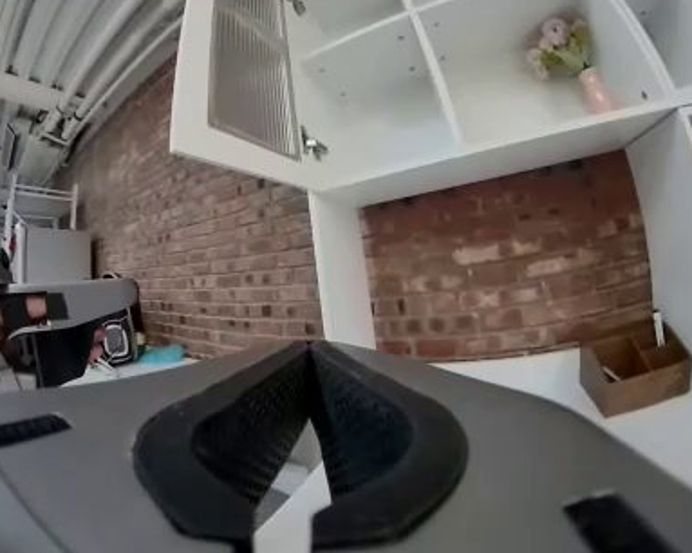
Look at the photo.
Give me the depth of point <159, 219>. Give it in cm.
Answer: 122.7 cm
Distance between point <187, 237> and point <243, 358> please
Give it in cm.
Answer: 126.2 cm
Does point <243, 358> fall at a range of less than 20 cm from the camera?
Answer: Yes
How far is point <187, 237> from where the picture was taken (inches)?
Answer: 44.6 in
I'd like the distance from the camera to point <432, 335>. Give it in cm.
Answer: 75.6 cm
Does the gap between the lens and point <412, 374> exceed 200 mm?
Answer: No
